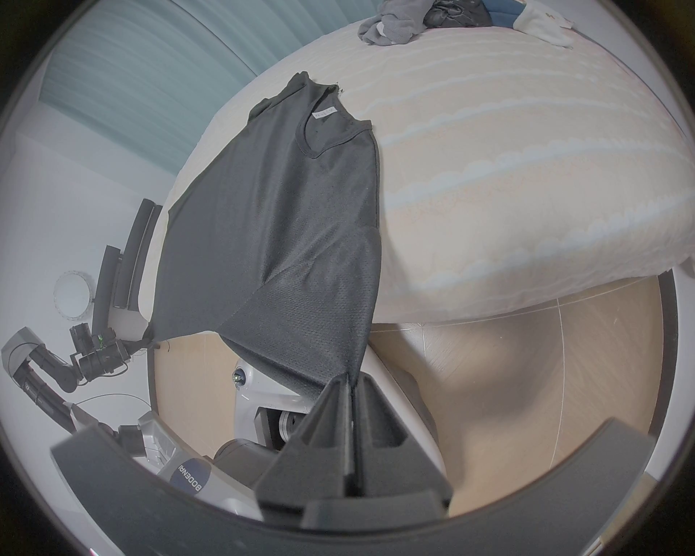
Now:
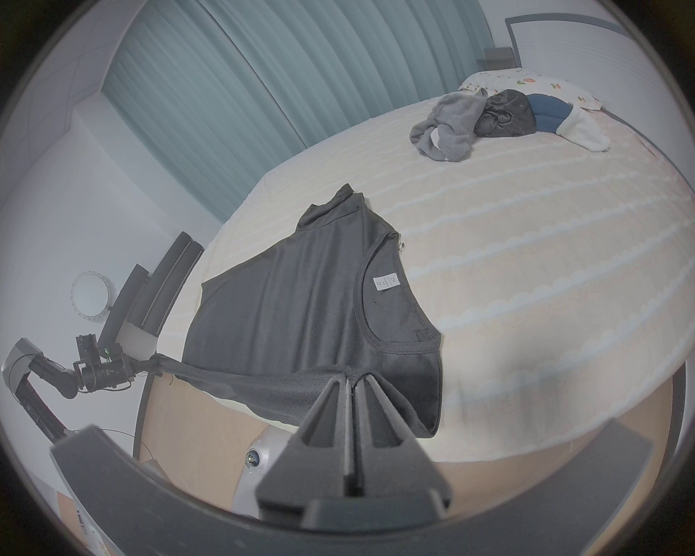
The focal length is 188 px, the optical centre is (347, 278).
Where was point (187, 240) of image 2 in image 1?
[151, 206]
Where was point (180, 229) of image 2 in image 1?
[143, 197]
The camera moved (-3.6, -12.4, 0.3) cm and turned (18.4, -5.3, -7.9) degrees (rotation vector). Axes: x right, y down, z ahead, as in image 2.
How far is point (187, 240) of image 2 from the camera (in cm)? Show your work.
Same point in image 1: (151, 206)
Lens distortion: too large to triangulate
Depth ~ 184.7 cm
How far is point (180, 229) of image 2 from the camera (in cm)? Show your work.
Same point in image 1: (143, 197)
Lens distortion: too large to triangulate
Depth ~ 189.2 cm
